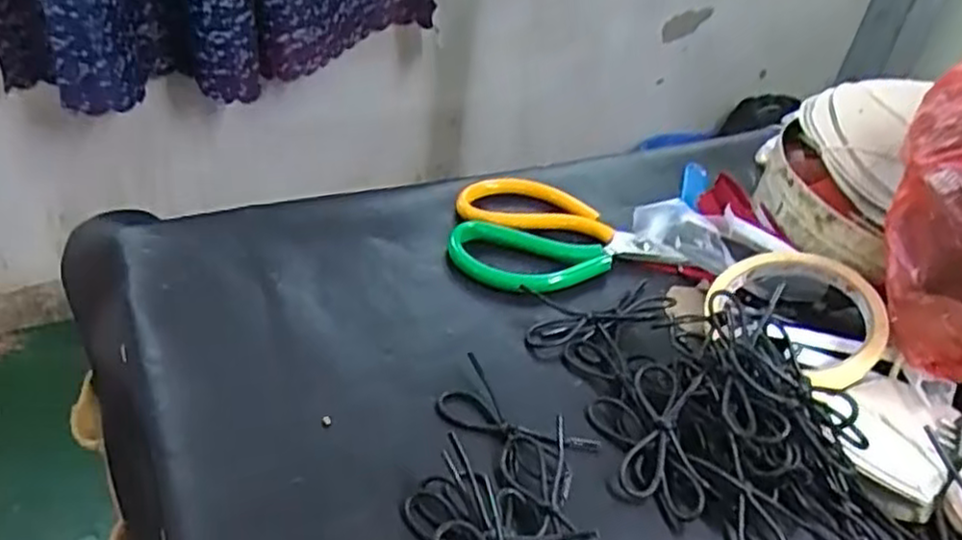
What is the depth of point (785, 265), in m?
0.396
